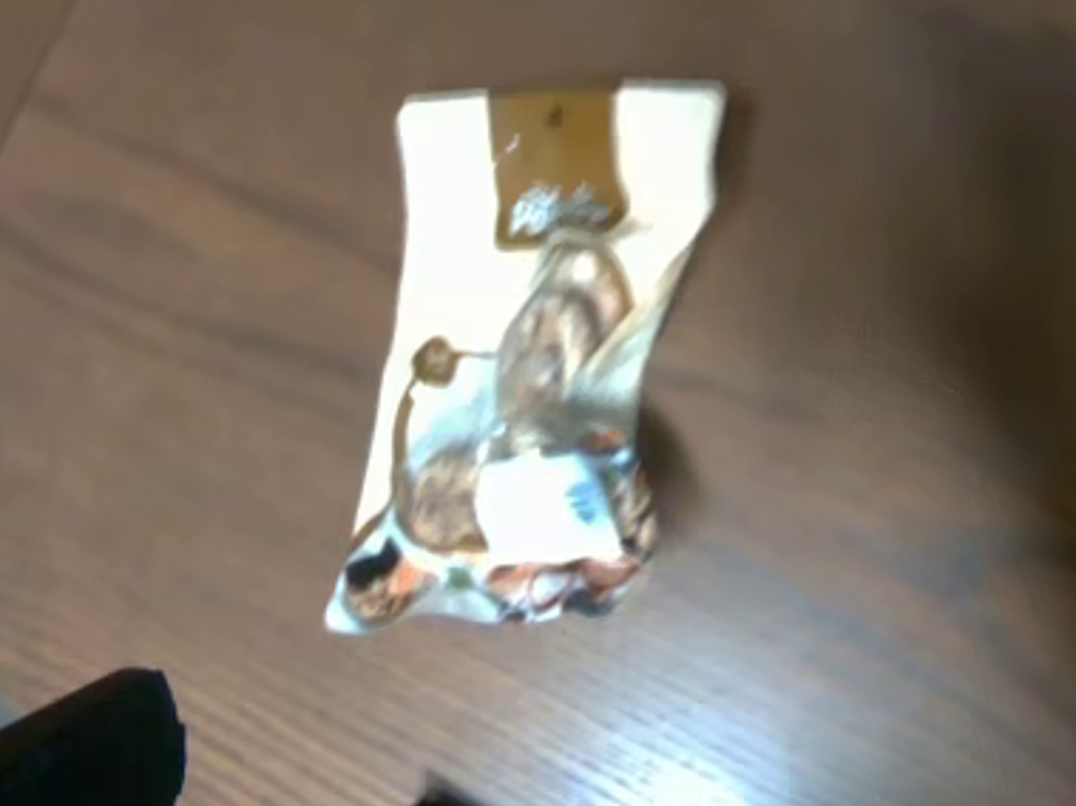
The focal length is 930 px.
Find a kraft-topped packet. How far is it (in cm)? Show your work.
Position in the image: (560, 180)
Edge pixels: (489, 618), (565, 93)
Span in the image = √((565 − 489)² + (618 − 93)²) = 530 px
True span ≈ 20.9 cm
Depth = focal length × true span ÷ span in the image = 930 × 20.9 ÷ 530 = 36.7 cm
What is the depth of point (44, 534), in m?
0.433
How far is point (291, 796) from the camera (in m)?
0.390
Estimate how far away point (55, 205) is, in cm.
46.0
